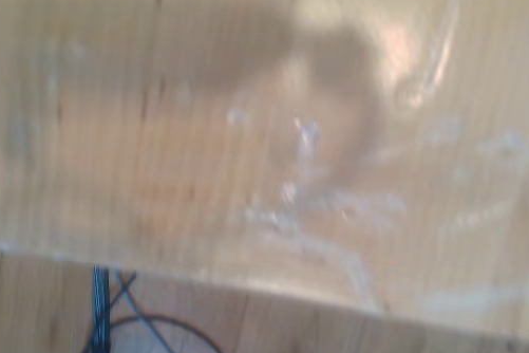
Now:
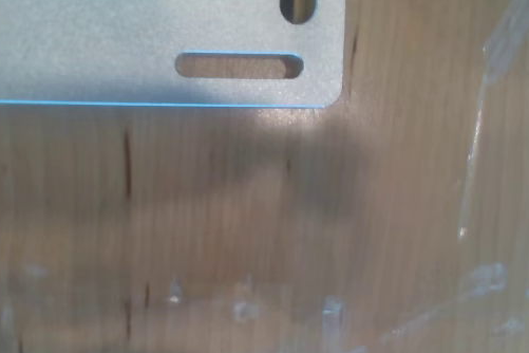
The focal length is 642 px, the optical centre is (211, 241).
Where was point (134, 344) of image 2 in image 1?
[147, 127]
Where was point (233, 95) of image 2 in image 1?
out of view
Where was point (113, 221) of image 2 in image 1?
[145, 20]
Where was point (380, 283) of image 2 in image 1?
[353, 116]
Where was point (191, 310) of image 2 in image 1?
[196, 108]
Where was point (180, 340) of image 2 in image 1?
[183, 132]
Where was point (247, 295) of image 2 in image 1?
[243, 105]
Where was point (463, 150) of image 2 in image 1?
[443, 12]
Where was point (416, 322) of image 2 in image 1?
[377, 155]
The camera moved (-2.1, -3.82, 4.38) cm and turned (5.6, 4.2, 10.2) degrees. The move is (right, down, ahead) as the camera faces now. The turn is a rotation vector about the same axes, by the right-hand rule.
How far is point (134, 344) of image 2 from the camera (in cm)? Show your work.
Same point in image 1: (147, 127)
Lens distortion: small
Without the rotation = (147, 127) rotated by (-5.6, -4.2, -10.2) degrees = (87, 207)
Shift in y = 207 - 344 = -137 px
Pixels from centre = 207 - 241 = -34 px
Depth = (focal length · move down - pixels from centre · move ahead) / shift = (642 · (-3.82) - (-34) · 4.38) / (-137) = (-2452.44 - (-148.92)) / (-137) = -2303.52 / (-137) = 16.8 cm
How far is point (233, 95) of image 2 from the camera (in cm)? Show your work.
Same point in image 1: out of view, so can't triangulate
Depth ≈ 15.7 cm
